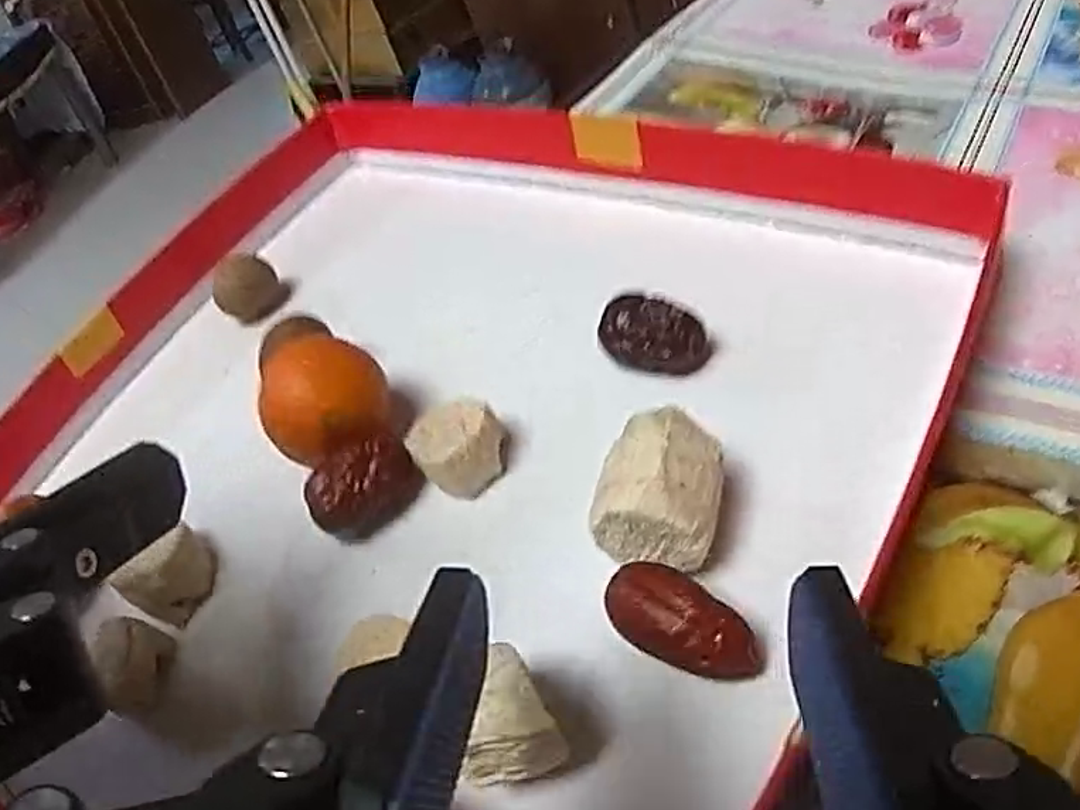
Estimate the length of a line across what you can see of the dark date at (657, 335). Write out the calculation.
True size ≈ 2.9 cm
Edge pixels: (599, 321), (714, 350)
Size in the image = √((714 - 599)² + (350 - 321)²) = 119 px
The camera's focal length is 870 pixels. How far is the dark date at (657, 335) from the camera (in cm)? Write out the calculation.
Depth = focal length × true size / size in the image = 870 × 2.9 / 119 = 21.2 cm
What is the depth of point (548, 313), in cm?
24.6
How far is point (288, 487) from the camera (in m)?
0.220
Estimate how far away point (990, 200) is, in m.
0.208
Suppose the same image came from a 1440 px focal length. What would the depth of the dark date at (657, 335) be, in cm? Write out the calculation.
Depth = focal length × true size / size in the image = 1440 × 2.9 / 119 = 35.1 cm
